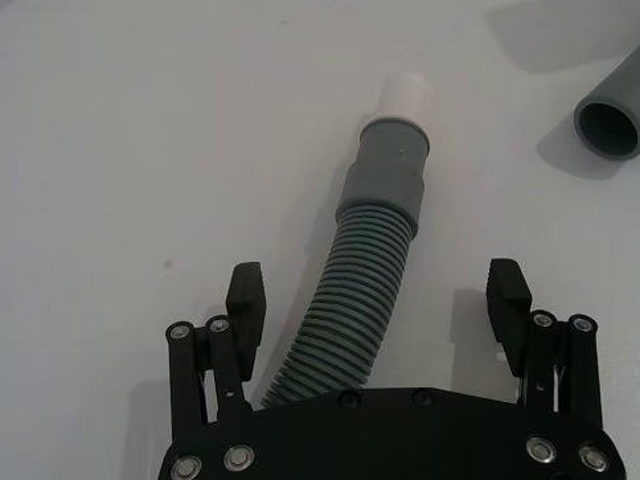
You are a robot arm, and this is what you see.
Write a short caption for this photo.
A black gripper is poised over a ribbed grey hose on a pale surface.

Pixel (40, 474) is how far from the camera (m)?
0.140 m

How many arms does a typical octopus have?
A typical octopus has eight arms.

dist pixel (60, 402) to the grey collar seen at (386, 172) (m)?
0.112 m

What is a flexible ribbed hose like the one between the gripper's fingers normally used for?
It is normally used to carry air, water or other fluids from one place to another.

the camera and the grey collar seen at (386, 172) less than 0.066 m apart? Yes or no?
no

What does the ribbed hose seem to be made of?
Flexible plastic

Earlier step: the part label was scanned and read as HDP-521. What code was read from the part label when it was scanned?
The part label was read as HDP-521.

